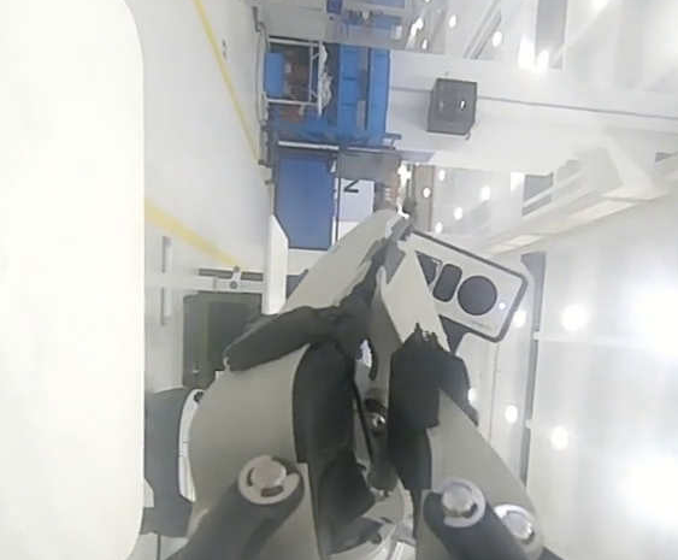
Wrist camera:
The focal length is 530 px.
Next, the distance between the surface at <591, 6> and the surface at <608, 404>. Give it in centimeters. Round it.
405

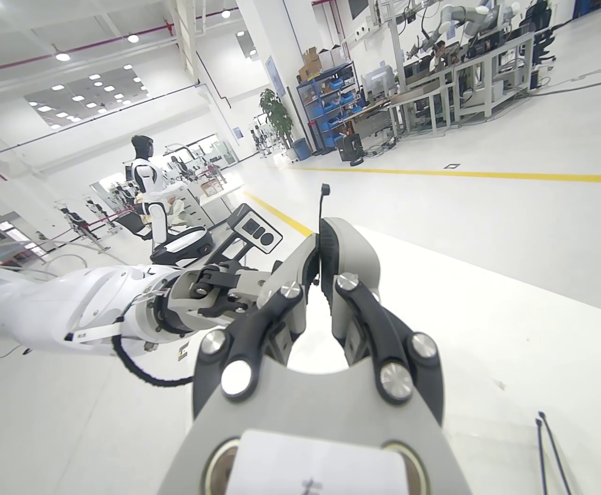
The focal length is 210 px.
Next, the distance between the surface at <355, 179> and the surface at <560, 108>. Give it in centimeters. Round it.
244

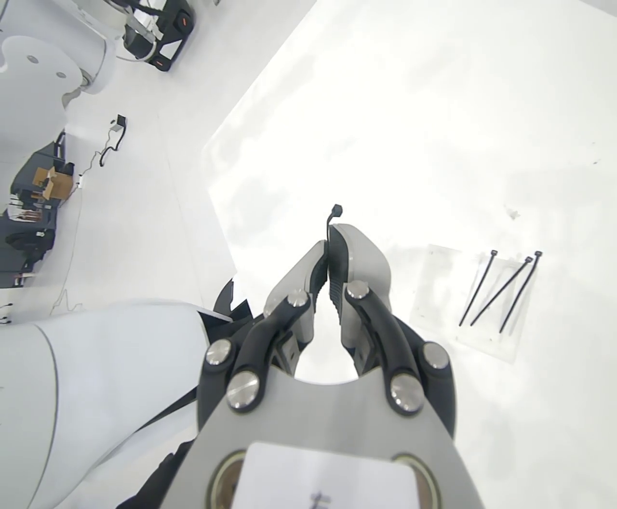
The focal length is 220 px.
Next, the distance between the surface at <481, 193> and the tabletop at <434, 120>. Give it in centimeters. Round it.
12

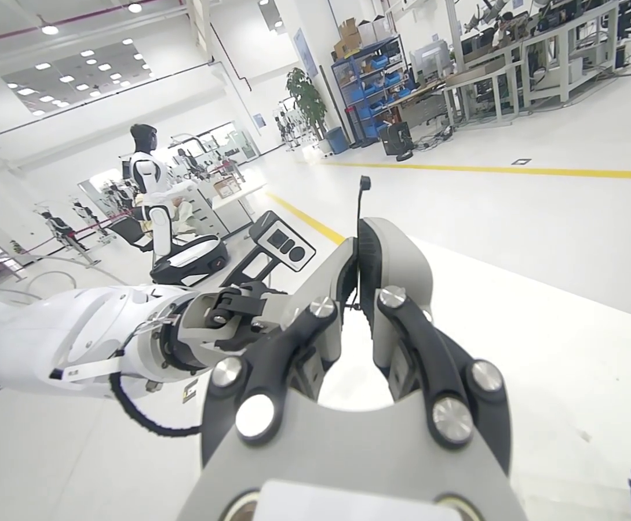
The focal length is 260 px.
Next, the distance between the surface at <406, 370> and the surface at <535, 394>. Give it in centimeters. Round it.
34

